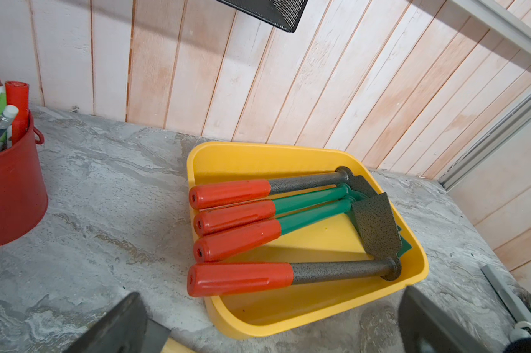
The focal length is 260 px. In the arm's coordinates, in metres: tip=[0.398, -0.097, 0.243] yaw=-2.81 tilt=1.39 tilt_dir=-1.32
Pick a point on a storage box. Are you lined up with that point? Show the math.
Storage box: at (249, 153)
Spot straight below the gripper: below the image
Gap right in the image: about 0.025 m
Gap up in the image: about 0.279 m
Image right, in the arm's axes = (cos(yaw), sin(yaw)) = (cos(-2.81), sin(-2.81)) = (-0.946, -0.326)
Image up, in the arm's axes = (-sin(yaw), cos(yaw)) = (0.326, -0.946)
Move = gap right * image right + gap up * image up = 0.025 * (-0.946, -0.326) + 0.279 * (0.326, -0.946) = (0.067, -0.272) m
Goal = tip + move = (0.398, -0.097) + (0.067, -0.272) = (0.465, -0.369) m
Length of the move = sqrt(0.067^2 + (-0.272)^2) = 0.280 m
Lined up (within 0.02 m)? 0.280 >= 0.02, so no
